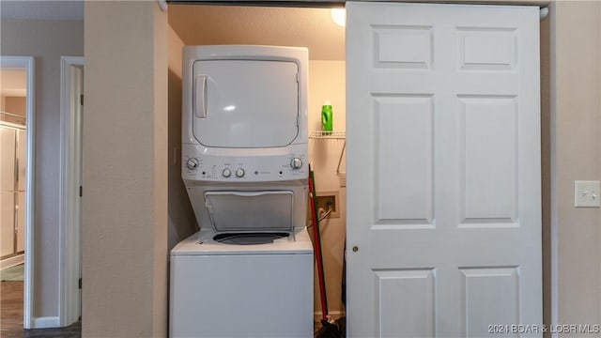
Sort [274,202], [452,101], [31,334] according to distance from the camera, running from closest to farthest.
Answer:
[452,101] < [274,202] < [31,334]

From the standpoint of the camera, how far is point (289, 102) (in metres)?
1.66

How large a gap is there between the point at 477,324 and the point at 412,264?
44 centimetres

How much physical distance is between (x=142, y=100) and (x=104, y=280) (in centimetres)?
81

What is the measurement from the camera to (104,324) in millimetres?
1327

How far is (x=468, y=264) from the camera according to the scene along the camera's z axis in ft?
4.78

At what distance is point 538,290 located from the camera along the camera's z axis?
147 cm

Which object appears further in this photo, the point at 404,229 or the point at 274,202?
the point at 274,202

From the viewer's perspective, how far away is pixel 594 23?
4.82 feet

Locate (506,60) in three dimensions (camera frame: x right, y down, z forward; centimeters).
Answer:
(101, -53, 147)

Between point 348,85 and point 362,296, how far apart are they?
3.32ft

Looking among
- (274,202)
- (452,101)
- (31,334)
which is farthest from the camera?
(31,334)

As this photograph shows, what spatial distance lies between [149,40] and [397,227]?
1439 mm

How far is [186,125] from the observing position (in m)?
1.63

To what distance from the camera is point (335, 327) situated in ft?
6.57

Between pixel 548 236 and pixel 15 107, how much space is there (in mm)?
6994

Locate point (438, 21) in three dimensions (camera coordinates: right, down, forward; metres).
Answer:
(0.67, -0.72, 1.46)

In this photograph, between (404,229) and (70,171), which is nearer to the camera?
(404,229)

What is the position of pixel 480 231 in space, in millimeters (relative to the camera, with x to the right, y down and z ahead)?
(877, 305, 1460)

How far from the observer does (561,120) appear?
1.46 metres

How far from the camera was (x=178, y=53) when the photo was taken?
6.35 feet

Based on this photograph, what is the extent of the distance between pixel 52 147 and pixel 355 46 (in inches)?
96.8

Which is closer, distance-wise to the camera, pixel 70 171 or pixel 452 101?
pixel 452 101
